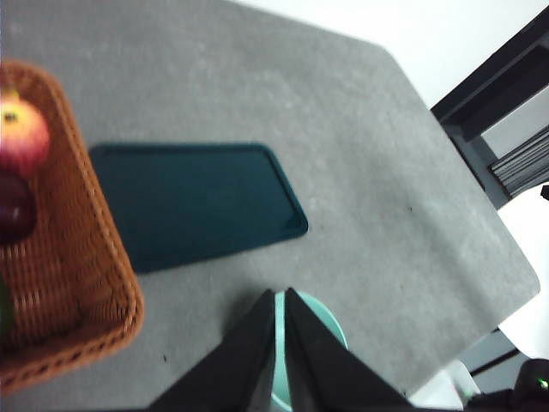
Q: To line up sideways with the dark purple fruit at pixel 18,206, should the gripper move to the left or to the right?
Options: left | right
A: left
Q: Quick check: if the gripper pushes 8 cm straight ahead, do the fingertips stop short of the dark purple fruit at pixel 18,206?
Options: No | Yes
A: Yes
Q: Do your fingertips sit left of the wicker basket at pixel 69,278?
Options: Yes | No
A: No
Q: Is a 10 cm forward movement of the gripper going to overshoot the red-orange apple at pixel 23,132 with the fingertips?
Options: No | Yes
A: No
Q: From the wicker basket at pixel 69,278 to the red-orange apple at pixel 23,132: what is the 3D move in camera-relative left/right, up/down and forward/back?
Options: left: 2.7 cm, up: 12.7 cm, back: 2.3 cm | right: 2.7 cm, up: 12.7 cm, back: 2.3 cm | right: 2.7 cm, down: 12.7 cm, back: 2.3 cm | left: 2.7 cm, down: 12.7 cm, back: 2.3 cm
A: left: 2.7 cm, up: 12.7 cm, back: 2.3 cm
